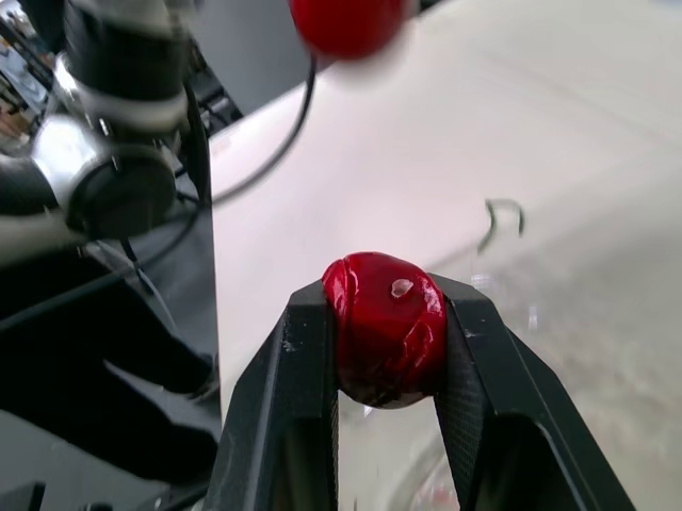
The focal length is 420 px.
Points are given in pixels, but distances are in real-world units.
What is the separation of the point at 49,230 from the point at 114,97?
89mm

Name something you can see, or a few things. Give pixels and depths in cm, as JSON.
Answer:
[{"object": "loose cherry", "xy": [384, 325], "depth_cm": 7.2}]

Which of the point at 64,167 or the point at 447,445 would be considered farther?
the point at 64,167

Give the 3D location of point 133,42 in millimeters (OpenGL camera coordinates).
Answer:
(-97, 101, -196)

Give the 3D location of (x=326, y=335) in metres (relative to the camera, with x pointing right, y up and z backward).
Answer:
(-0.002, -0.013, -0.068)

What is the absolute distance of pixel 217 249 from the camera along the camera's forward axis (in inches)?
17.47

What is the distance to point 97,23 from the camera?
0.615ft

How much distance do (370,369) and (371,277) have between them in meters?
0.017

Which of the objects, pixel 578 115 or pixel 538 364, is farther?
pixel 578 115

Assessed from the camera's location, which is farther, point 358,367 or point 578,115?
point 578,115

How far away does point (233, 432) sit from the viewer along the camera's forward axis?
0.189 ft

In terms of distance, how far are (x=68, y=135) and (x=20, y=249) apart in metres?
0.074

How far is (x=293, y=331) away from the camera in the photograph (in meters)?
0.068

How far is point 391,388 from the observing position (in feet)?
0.241

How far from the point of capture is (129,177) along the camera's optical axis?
0.230 meters

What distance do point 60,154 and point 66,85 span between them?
0.037m

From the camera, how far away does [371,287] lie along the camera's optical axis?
77 millimetres

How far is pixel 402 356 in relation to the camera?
0.072 meters
